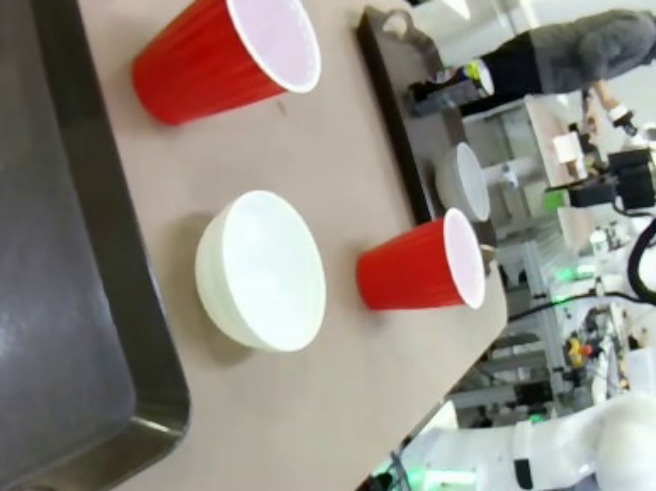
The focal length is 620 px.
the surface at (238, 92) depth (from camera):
38.6 cm.
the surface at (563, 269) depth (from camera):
242.2 cm.
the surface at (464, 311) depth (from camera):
86.1 cm.
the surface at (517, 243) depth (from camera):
231.3 cm.
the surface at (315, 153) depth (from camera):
61.0 cm.
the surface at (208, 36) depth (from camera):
36.8 cm.
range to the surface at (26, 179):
32.6 cm.
